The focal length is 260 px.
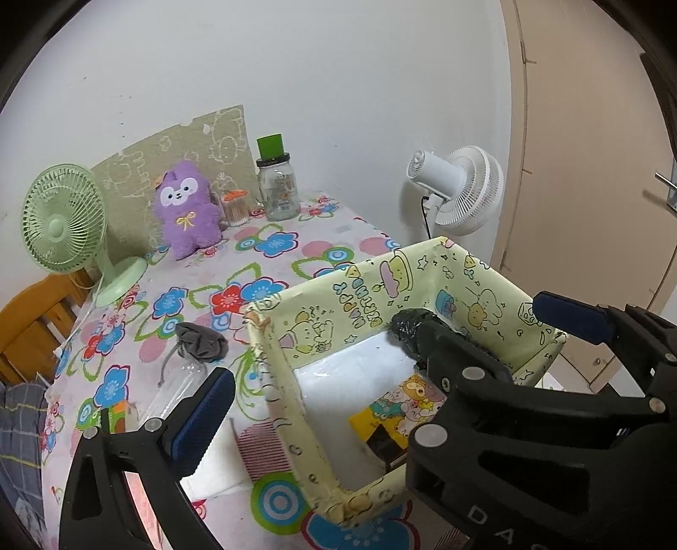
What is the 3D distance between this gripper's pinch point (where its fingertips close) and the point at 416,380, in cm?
10.0

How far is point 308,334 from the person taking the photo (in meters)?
0.221

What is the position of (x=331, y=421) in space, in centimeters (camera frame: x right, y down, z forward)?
(-0.9, 10.8, 20.6)

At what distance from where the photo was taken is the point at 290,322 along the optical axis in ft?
0.680

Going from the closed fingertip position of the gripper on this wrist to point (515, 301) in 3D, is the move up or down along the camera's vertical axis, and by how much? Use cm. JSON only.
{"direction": "up", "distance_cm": 3.1}

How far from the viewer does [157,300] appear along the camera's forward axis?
377 mm

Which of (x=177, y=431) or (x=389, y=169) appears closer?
(x=177, y=431)

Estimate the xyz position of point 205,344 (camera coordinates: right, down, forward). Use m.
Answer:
(-0.146, 0.052, 0.249)

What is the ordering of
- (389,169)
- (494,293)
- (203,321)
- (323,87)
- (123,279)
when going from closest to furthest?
(494,293) → (203,321) → (123,279) → (323,87) → (389,169)

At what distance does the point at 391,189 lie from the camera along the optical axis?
2.591 ft

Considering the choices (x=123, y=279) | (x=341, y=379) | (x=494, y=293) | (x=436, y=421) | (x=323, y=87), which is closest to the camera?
(x=436, y=421)

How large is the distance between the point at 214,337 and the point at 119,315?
0.296 metres

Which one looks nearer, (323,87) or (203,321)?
(203,321)

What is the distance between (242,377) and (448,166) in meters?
0.699

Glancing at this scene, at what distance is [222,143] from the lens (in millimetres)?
503

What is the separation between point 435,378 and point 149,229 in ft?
2.345

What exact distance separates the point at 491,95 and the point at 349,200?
78.8cm

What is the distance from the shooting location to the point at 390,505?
8.3 cm

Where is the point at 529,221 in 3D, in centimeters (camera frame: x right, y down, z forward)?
(84.0, -33.3, 90.8)

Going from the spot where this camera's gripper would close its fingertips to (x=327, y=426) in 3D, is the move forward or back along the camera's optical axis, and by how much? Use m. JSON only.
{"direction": "forward", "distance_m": 0.072}

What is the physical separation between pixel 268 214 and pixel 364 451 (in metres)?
0.501

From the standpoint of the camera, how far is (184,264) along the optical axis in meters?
0.459

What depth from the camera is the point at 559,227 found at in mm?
765

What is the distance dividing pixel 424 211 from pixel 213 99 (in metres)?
0.643

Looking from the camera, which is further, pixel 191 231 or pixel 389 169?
pixel 389 169

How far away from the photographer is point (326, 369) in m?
0.244

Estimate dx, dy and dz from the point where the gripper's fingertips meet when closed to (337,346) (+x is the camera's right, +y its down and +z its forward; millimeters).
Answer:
(-3, 13, 114)
